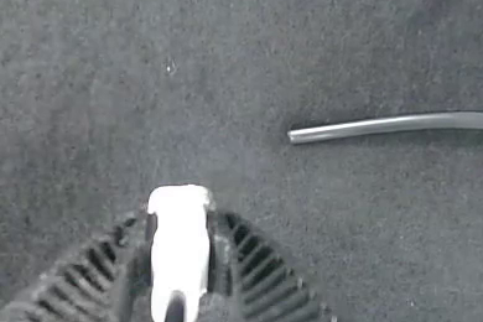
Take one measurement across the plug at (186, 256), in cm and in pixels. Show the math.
True span ≈ 1.2 cm
Opposite edges: (152, 255), (208, 258)
Apparent span = sqrt((208 - 152)^2 + (258 - 255)^2) = 56 px
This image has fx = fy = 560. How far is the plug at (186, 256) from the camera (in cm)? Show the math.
Distance = focal length * true span / apparent span = 560 * 1.2 / 56 = 12.0 cm
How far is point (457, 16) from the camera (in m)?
0.167
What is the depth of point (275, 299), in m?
0.098
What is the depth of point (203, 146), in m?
0.177
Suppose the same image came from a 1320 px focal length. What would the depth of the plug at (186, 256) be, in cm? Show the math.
Distance = focal length * true span / apparent span = 1320 * 1.2 / 56 = 28.3 cm
